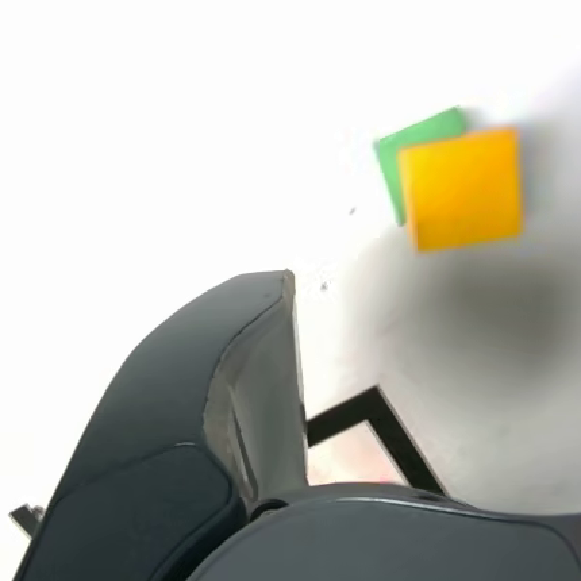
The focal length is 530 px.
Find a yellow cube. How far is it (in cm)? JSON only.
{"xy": [462, 188], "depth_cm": 21.5}
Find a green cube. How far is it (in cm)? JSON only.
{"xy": [393, 156], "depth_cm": 23.3}
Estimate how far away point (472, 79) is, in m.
0.252
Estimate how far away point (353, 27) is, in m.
0.251
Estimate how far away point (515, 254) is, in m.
0.279
